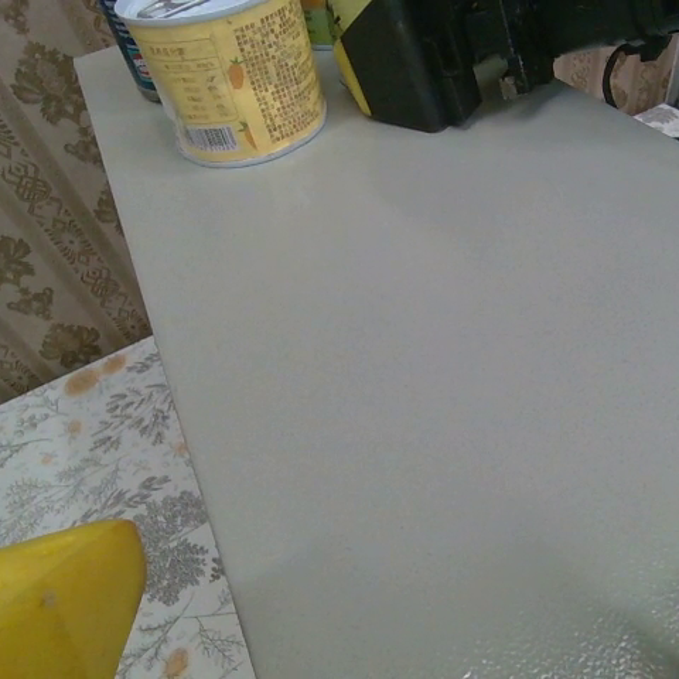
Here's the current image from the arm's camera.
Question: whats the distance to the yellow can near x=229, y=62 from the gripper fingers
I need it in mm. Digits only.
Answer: 202

